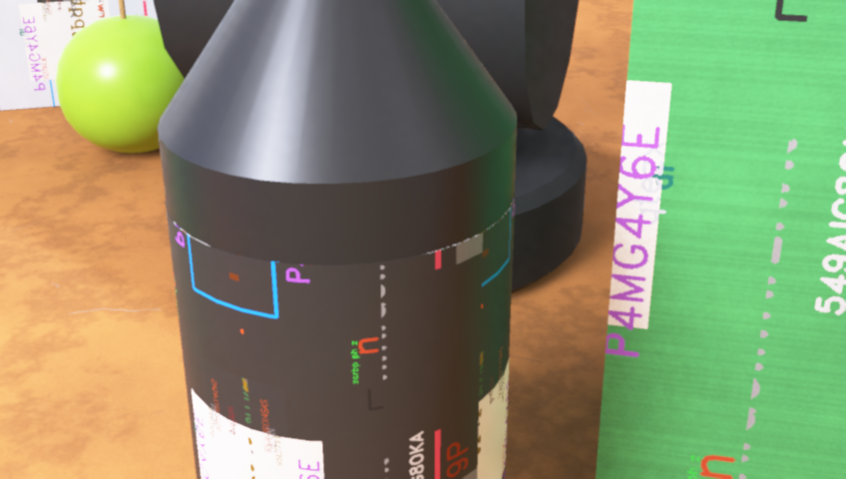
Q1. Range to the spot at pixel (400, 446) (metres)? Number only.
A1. 0.208

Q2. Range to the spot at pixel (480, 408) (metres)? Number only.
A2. 0.218

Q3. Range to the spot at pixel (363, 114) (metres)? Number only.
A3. 0.185

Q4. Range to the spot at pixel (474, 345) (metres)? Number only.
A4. 0.209

